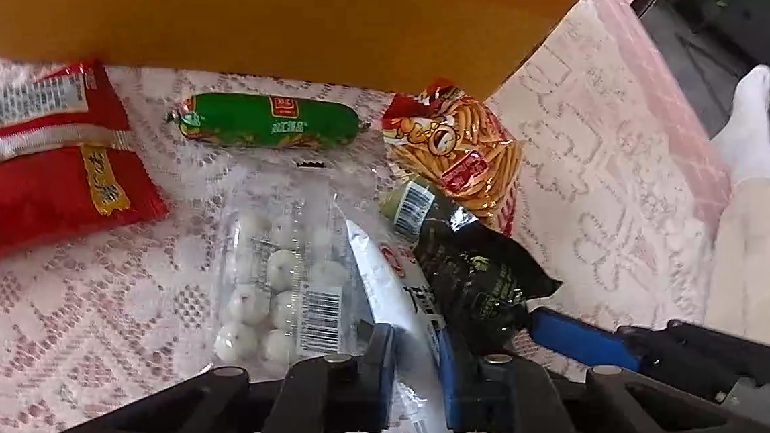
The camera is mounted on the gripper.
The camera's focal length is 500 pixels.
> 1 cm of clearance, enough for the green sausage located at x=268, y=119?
No.
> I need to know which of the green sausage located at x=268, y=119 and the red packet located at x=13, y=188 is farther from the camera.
The green sausage lies farther out.
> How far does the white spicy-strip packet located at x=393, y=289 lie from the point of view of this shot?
Roughly 14.7 cm from the viewpoint.
